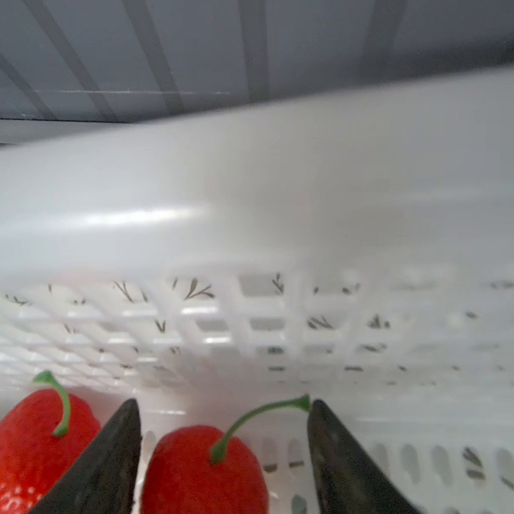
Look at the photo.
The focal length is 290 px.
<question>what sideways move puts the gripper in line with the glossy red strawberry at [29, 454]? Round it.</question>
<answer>6 centimeters left</answer>
